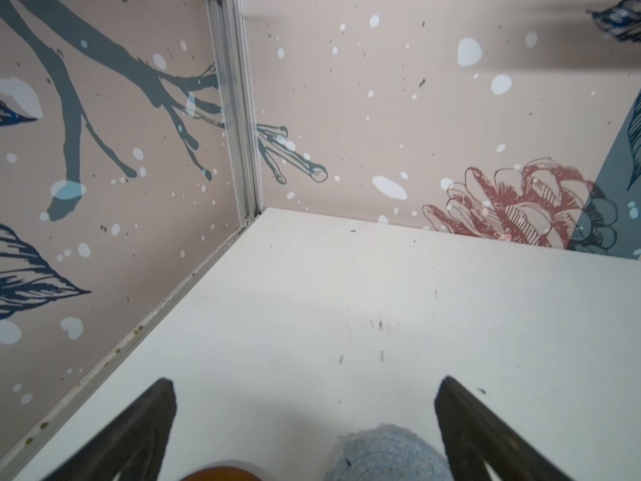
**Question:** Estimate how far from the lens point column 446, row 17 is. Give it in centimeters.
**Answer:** 36.4 centimeters

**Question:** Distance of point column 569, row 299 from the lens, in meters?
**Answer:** 0.333 meters

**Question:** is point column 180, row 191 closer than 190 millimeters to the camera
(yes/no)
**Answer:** No

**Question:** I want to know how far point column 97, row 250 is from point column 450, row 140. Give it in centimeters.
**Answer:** 49.5 centimeters

